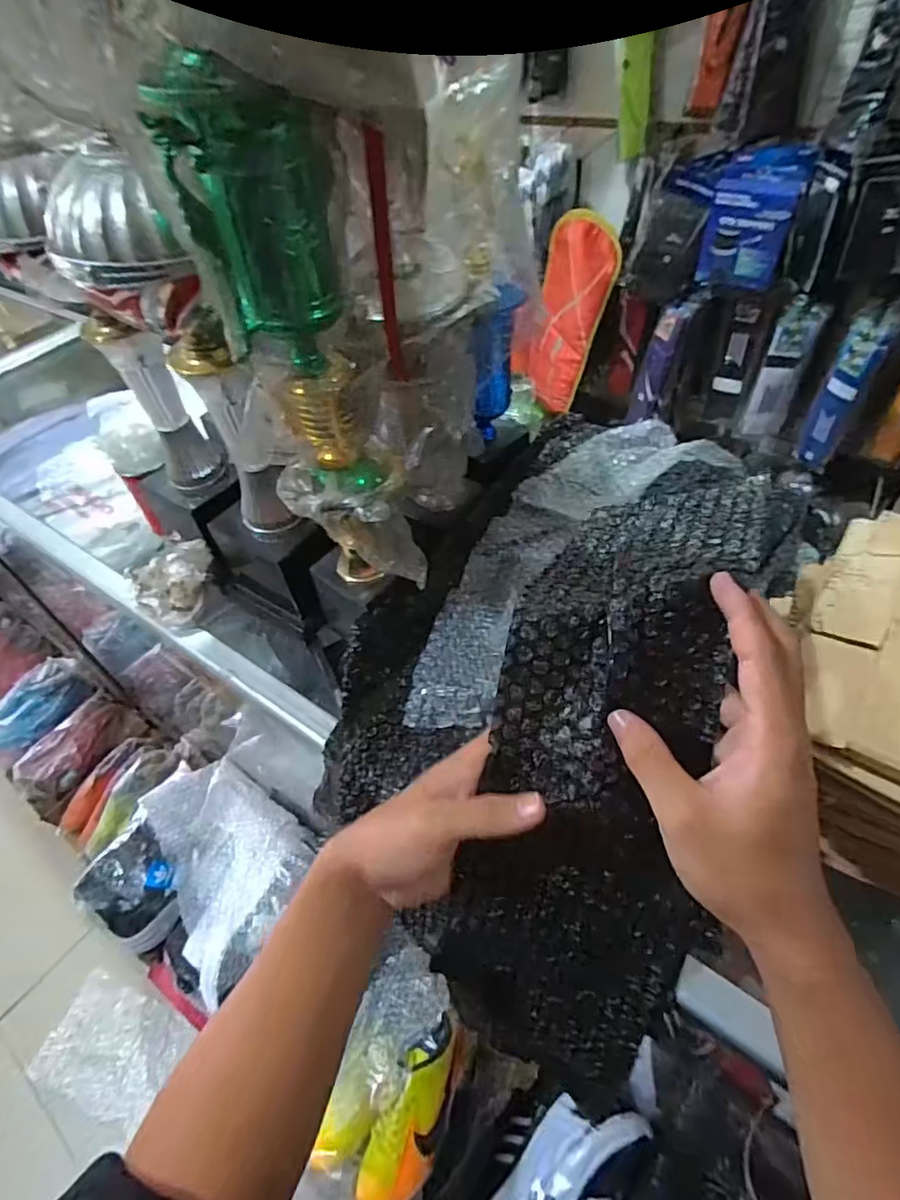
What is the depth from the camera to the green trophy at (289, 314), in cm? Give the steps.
Opposite edges: (176, 46), (375, 578)
Actual size across the line of sight ≈ 38.2 cm
Size in pixels = √((375 - 176)² + (578 - 46)²) = 568 px
Focal length ≈ 590 px
Distance = focal length × actual size / size in pixels = 590 × 38.2 / 568 = 39.7 cm
